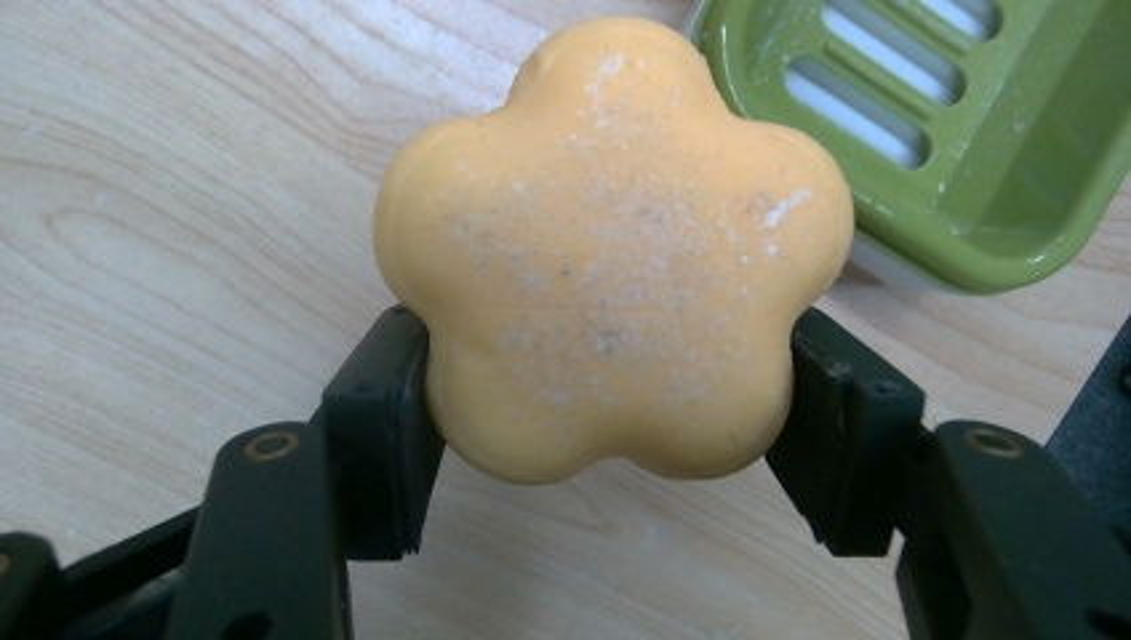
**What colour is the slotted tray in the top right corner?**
Green

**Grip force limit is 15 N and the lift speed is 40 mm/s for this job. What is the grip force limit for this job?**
15 N

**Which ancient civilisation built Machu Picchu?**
Machu Picchu was built by the Inca.

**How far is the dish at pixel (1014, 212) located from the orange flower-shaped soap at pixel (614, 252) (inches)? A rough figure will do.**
4 inches

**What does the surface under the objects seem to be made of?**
It seems to be made of wood or a wood-look laminate.

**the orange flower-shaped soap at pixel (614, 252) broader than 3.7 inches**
no

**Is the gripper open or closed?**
The gripper is closed on an object held between its two jaws.

